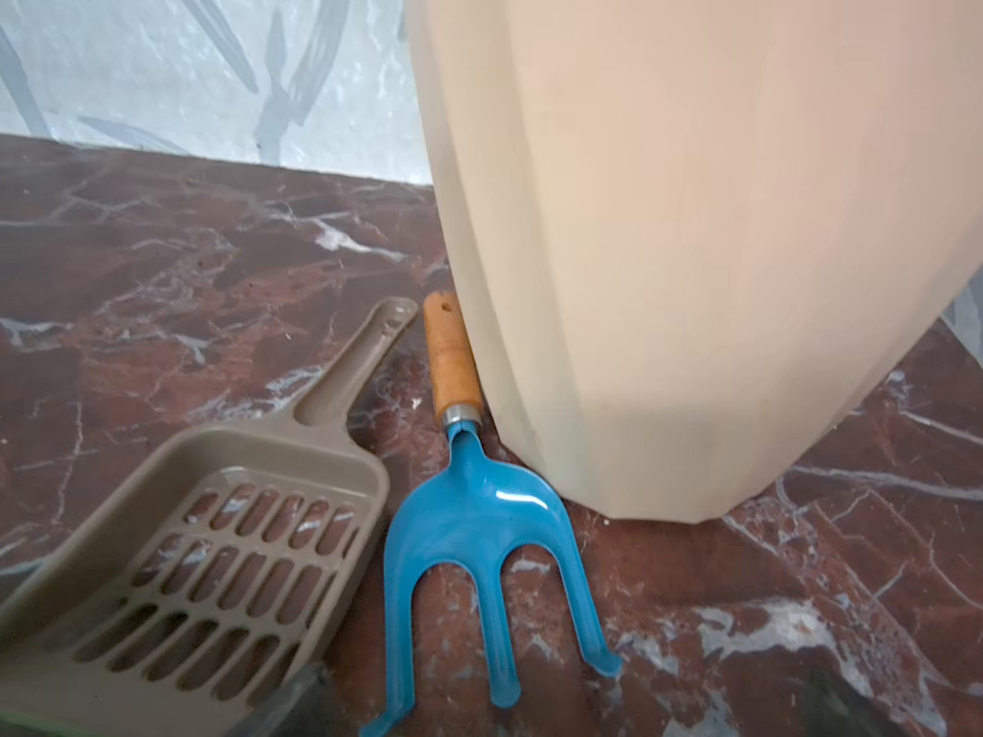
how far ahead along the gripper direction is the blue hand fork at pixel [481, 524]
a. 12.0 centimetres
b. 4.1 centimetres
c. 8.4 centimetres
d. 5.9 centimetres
c.
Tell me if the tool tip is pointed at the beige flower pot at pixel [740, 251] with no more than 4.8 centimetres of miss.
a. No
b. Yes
a.
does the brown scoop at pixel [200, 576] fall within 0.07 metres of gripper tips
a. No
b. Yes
a.
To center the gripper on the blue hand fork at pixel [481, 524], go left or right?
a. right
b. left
b.
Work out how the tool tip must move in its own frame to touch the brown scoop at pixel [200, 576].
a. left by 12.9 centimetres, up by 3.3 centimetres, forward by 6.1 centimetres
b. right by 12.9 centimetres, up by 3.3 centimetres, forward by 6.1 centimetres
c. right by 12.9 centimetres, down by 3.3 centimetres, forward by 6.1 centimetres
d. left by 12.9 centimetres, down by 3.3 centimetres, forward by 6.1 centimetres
d.
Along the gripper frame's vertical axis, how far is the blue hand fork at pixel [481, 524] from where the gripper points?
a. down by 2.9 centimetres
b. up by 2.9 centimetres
a.
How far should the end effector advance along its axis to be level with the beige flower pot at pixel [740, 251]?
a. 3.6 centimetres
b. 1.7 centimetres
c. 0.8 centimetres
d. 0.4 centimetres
a.
